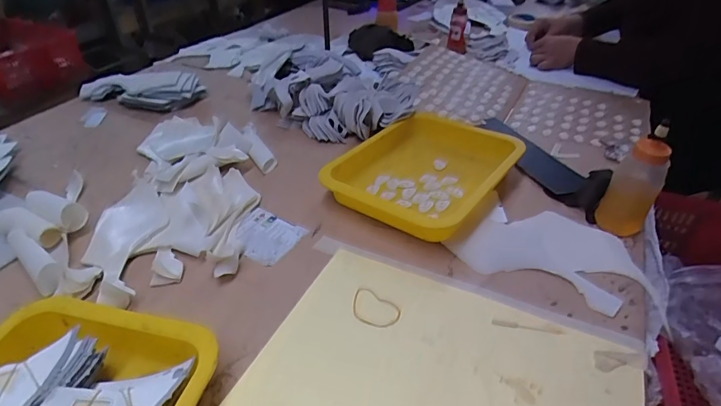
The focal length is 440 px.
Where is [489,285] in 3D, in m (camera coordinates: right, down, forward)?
(0.135, 0.087, 0.460)

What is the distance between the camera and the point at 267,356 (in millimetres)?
392

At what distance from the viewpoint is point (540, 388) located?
37.3 centimetres

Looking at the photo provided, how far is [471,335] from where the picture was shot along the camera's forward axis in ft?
1.356

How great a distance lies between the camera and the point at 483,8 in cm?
141.4

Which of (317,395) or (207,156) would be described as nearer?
(317,395)

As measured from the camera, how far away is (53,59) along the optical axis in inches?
70.56

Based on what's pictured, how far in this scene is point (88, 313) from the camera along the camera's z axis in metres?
0.385

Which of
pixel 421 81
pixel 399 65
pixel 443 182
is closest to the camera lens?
pixel 443 182

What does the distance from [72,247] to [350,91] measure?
43.3cm

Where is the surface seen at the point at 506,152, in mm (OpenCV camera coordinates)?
(201, -69, 608)

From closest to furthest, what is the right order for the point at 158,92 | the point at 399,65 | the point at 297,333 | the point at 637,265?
1. the point at 297,333
2. the point at 637,265
3. the point at 158,92
4. the point at 399,65

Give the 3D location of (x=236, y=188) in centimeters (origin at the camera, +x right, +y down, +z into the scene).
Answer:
(-16.4, -1.9, 58.3)

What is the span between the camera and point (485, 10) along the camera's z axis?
1.400 m

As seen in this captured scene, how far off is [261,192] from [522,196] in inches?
13.88

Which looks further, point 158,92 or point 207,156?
point 158,92

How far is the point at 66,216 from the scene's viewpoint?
0.499 metres

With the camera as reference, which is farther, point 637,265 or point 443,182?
point 443,182

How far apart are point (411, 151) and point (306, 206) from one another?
181 mm

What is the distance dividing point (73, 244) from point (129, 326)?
198 millimetres

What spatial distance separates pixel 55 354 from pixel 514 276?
0.425 meters

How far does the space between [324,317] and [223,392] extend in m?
0.109

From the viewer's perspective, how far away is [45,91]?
164.9 cm
